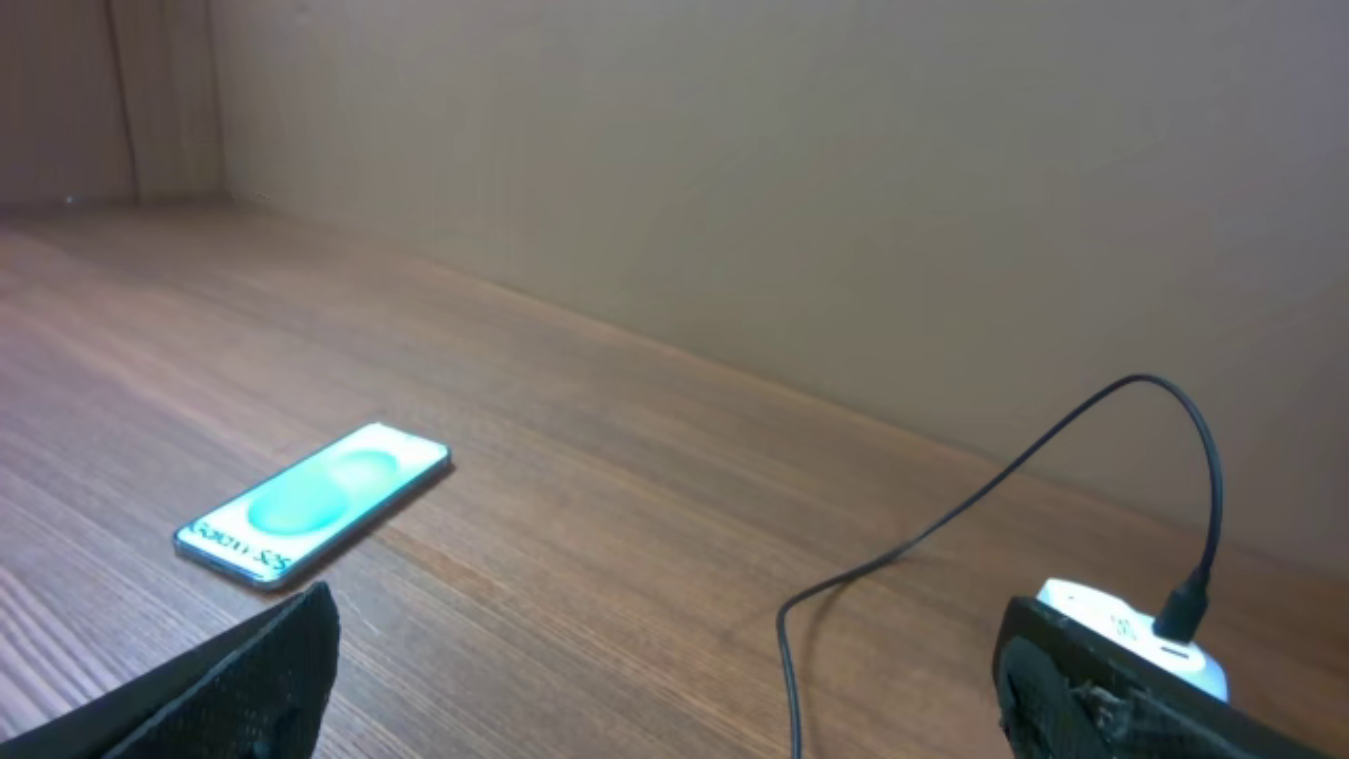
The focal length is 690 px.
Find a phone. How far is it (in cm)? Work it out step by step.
Location: (268, 530)
Edges: (214, 566), (435, 442)
Apparent span = √((435 - 214)² + (566 - 442)²) = 253 px
Physical span ≈ 14.3 cm
Depth = focal length × physical span / apparent span = 690 × 14.3 / 253 = 39.0 cm
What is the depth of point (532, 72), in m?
0.678
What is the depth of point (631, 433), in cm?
52.4
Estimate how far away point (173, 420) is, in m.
0.440
